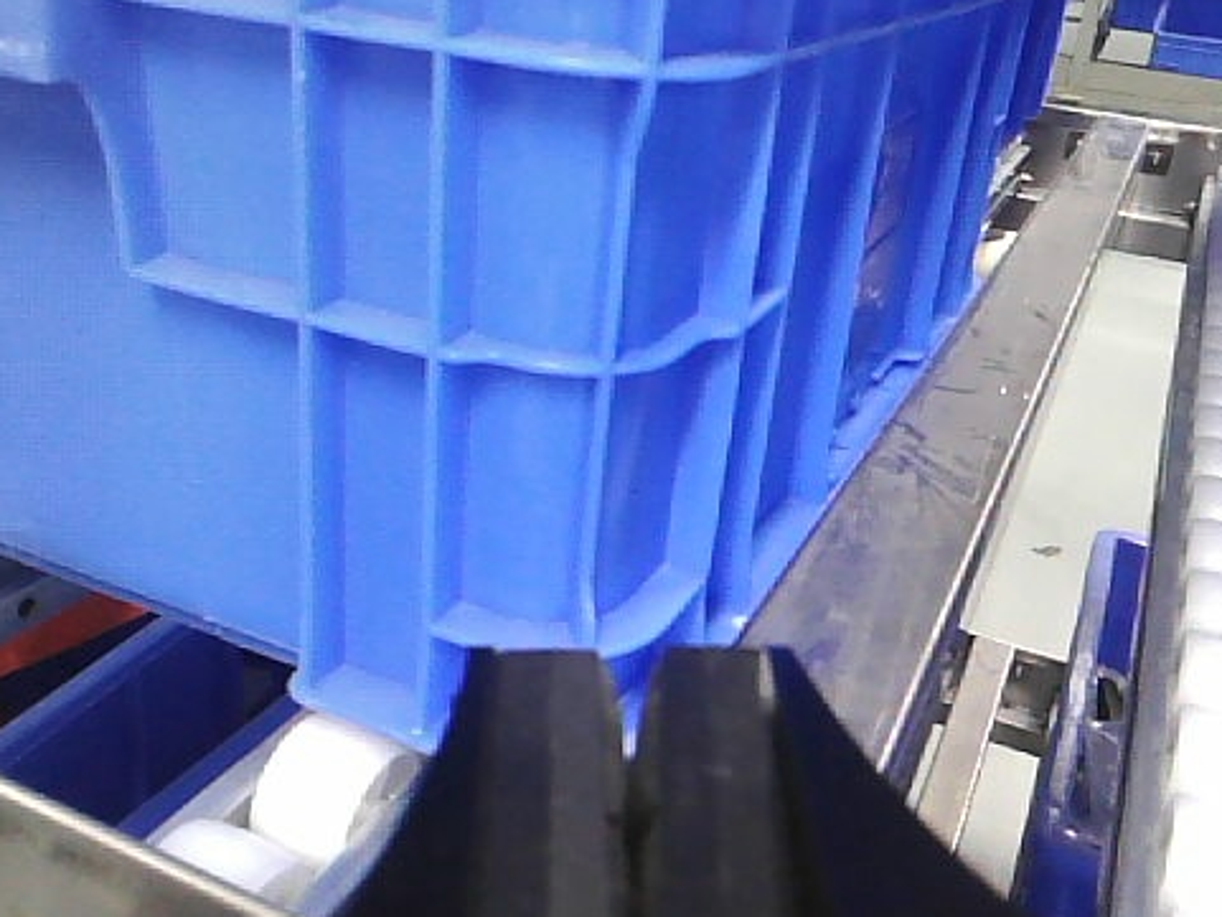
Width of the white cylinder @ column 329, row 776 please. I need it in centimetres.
2.4 centimetres.
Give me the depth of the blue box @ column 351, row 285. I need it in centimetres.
21.7 centimetres.
